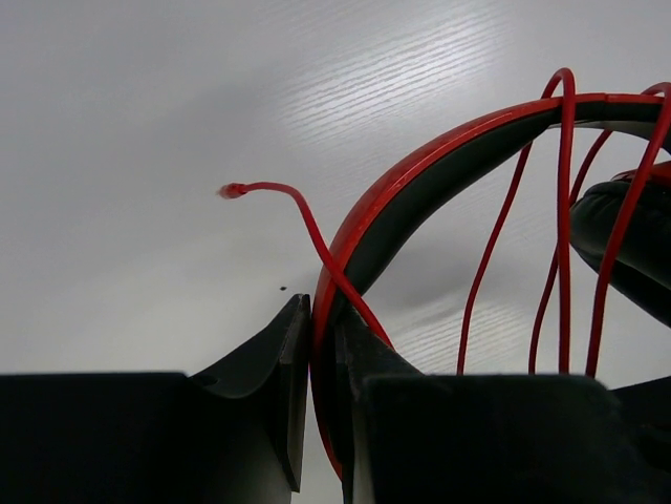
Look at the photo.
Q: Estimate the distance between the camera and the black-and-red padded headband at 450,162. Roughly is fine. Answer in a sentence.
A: The depth is 115 mm.
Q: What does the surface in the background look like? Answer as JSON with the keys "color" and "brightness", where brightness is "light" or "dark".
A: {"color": "white", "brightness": "light"}
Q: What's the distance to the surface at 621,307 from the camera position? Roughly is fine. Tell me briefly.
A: 333 mm, roughly.
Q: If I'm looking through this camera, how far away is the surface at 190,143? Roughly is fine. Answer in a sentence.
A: I'd estimate 301 mm.
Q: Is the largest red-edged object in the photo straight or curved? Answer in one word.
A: curved
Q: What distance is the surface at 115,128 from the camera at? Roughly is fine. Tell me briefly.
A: Approximately 297 mm.
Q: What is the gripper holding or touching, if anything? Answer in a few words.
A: a red and black padded headband
